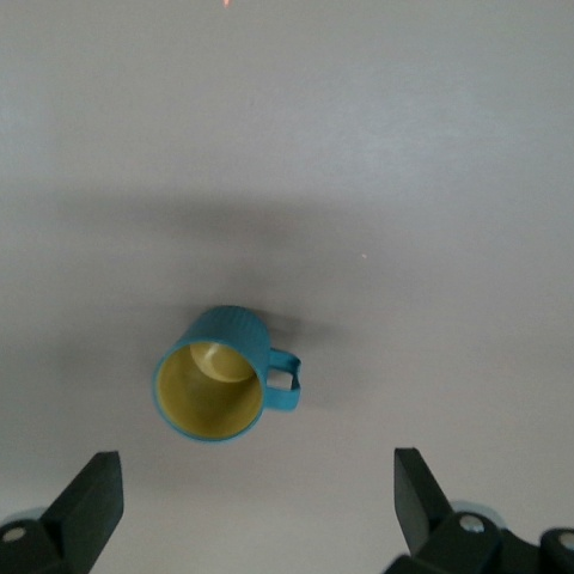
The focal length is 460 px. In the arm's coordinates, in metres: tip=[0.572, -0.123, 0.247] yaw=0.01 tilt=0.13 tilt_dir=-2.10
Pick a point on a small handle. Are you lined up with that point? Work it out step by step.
Small handle: pixel (279, 400)
Going straight down, the gripper lands at: (292, 291)
Offset right in the picture ≈ -0.009 m
Offset up in the picture ≈ -0.072 m
Picture right, in the arm's axes = (cos(yaw), sin(yaw)) = (cos(0.01), sin(0.01)) = (1.000, 0.010)
Picture up, in the arm's axes = (-sin(yaw), cos(yaw)) = (-0.010, 1.000)
Move = offset right × picture right + offset up × picture up = -0.009 × (1.000, 0.010) + (-0.072) × (-0.010, 1.000) = (-0.008, -0.072) m
New position = tip + move = (0.572, -0.123) + (-0.008, -0.072) = (0.564, -0.195) m
Distance to move = √((-0.008)² + (-0.072)²) = 0.072 m
Lined up (within 0.02 m)? 0.072 ≥ 0.02, so no
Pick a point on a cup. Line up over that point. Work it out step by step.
Cup: pixel (212, 394)
Going straight down, the gripper lands at: (292, 291)
Offset right in the picture ≈ -0.070 m
Offset up in the picture ≈ -0.084 m
Picture right, in the arm's axes = (cos(yaw), sin(yaw)) = (cos(0.01), sin(0.01)) = (1.000, 0.010)
Picture up, in the arm's axes = (-sin(yaw), cos(yaw)) = (-0.010, 1.000)
Move = offset right × picture right + offset up × picture up = -0.070 × (1.000, 0.010) + (-0.084) × (-0.010, 1.000) = (-0.069, -0.085) m
New position = tip + move = (0.572, -0.123) + (-0.069, -0.085) = (0.503, -0.208) m
Distance to move = √((-0.069)² + (-0.085)²) = 0.109 m
Lined up to begin with (within 0.02 m)? 0.109 ≥ 0.02, so no
